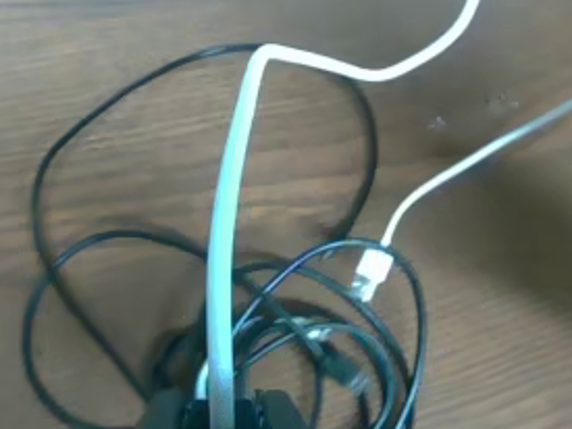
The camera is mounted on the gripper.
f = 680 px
estimated 3D distance, the point at (313, 98) to the point at (80, 113) (centimeters) = 16.0
camera range to the point at (80, 113) (centimeters) = 42.3
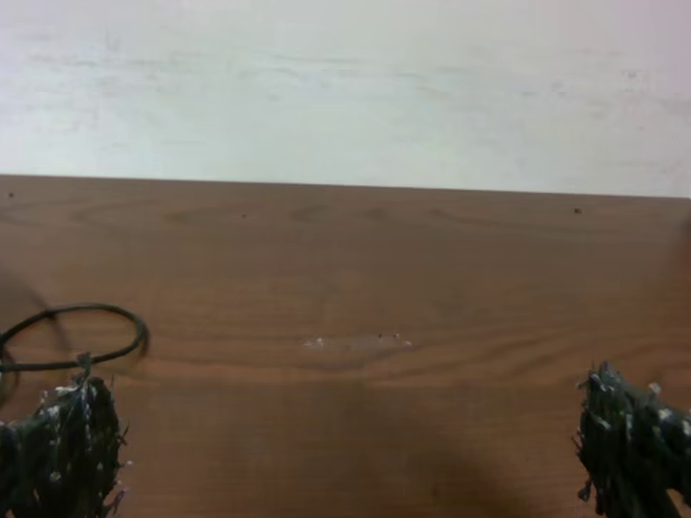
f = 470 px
estimated 3D distance, the point at (615, 144) to the point at (10, 53) (centimeters) = 73.4
camera range to the point at (615, 144) (centimeters) = 61.0
